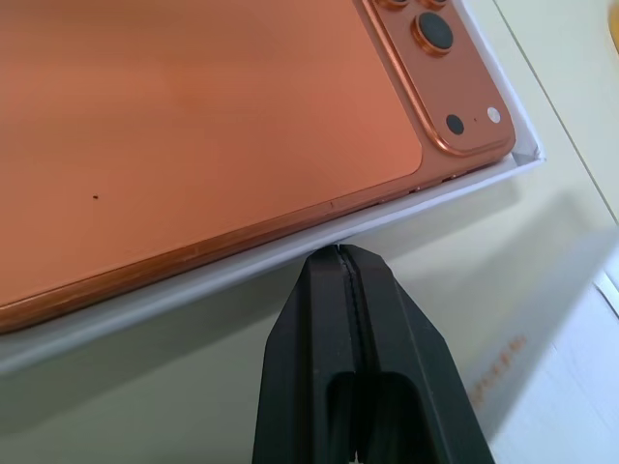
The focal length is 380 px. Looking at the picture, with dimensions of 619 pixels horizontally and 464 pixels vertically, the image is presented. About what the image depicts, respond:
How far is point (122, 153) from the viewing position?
0.077 metres

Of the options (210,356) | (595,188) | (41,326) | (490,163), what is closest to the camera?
(41,326)

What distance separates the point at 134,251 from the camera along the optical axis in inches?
2.80

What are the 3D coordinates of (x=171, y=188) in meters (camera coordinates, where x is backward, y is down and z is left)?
(-0.077, -0.009, 0.027)

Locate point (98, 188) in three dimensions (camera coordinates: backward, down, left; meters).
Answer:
(-0.073, -0.008, 0.040)

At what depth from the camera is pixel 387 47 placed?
0.383 ft

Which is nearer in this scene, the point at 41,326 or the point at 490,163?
the point at 41,326

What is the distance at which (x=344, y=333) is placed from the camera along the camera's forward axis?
62mm

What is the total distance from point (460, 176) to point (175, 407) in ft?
0.340

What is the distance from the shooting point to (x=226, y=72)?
9.2cm

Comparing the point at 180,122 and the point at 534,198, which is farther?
the point at 534,198

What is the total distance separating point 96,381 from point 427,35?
0.134 metres

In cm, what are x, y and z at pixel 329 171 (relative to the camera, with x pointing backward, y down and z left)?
(-9.3, -1.5, -0.6)

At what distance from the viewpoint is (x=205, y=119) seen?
8.6 cm

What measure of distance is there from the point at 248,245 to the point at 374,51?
0.074 metres

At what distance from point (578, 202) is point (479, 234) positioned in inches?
3.13

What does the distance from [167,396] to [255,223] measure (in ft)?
0.155

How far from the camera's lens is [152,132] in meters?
0.081

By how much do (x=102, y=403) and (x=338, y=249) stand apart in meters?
0.065

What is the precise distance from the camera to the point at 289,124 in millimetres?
93

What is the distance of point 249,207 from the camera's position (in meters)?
0.082

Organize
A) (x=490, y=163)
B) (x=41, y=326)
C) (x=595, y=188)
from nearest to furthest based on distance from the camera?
1. (x=41, y=326)
2. (x=490, y=163)
3. (x=595, y=188)

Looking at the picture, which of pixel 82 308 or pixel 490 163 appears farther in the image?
pixel 490 163
